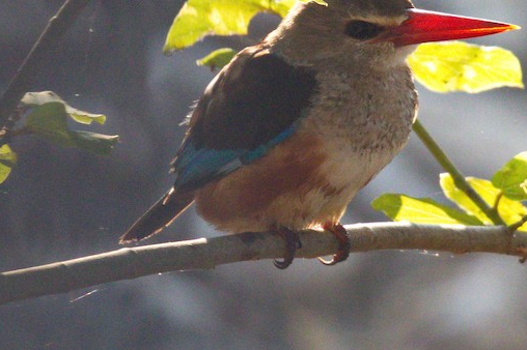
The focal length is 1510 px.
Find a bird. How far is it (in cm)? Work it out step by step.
Position in the image: (306, 117)
Edges: (123, 243), (414, 8)
Size in pixels = √((414 - 123)² + (243 - 8)²) = 374 px
Real size ≈ 11.8 cm
Depth = focal length × real size / size in pixels = 1510 × 11.8 / 374 = 47.6 cm
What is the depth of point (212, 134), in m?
0.472
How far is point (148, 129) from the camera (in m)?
0.484
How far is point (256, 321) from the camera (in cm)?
49.1
